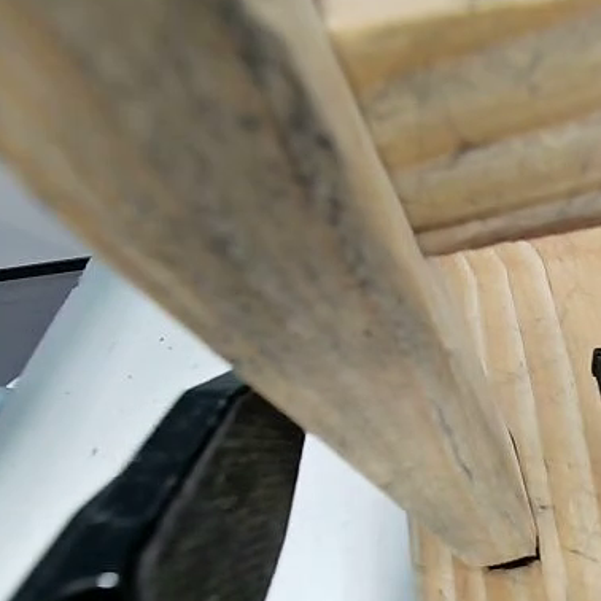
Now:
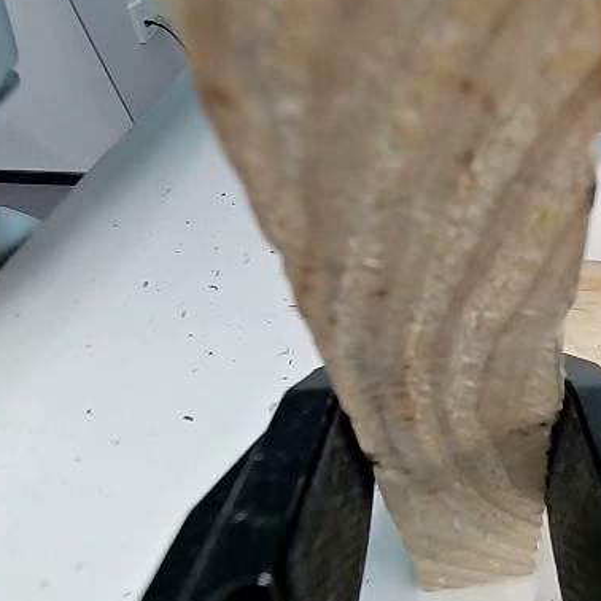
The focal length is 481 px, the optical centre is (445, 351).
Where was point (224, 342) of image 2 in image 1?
hidden
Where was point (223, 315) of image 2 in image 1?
hidden
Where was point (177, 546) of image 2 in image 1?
on the gripper
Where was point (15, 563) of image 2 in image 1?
out of view
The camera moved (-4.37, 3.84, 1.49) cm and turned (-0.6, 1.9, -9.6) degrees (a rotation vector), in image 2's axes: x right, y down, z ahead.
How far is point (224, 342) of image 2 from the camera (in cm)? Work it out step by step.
Match in image 1: hidden, so can't triangulate
Depth by eye ≈ 16.0 cm
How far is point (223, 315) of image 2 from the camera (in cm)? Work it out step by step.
Match in image 1: hidden, so can't triangulate
Depth by eye ≈ 16.7 cm
